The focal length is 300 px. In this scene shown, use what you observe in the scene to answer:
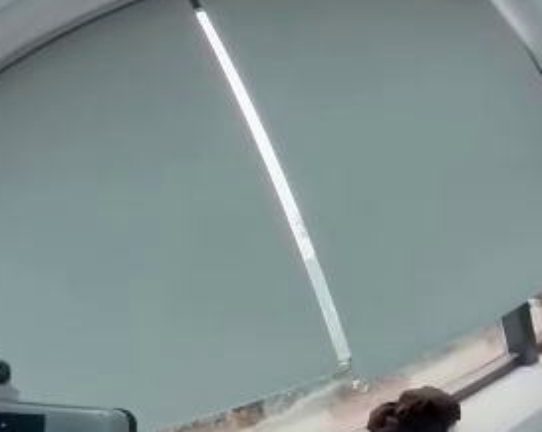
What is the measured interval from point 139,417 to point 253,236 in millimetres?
736

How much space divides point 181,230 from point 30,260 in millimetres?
606

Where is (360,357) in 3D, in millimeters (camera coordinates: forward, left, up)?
(896, -307, -450)

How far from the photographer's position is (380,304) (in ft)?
3.135

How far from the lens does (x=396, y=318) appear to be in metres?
0.946

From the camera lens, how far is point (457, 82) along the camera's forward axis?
128.7cm

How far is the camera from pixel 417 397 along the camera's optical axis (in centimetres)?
81.6

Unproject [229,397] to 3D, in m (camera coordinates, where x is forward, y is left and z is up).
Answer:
(0.832, 0.127, -0.579)

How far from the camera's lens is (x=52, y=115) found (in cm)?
108.8

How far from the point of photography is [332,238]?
3.306 ft

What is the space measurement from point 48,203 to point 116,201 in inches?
11.43

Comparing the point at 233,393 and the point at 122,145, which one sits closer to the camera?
the point at 233,393

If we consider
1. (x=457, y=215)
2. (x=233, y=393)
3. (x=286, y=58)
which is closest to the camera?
(x=233, y=393)

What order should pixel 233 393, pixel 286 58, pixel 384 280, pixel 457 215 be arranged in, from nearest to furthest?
pixel 233 393 → pixel 384 280 → pixel 457 215 → pixel 286 58

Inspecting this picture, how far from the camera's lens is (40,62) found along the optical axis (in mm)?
1173

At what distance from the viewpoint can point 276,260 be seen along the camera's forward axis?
976 millimetres

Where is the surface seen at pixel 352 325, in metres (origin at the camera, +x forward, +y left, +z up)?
(0.926, -0.275, -0.349)

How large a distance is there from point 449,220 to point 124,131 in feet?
4.107

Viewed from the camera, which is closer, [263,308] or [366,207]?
[263,308]

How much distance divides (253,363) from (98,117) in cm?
109.7

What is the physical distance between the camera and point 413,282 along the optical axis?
0.990m

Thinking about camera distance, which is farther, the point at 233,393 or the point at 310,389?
the point at 310,389

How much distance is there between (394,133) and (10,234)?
152.8 cm
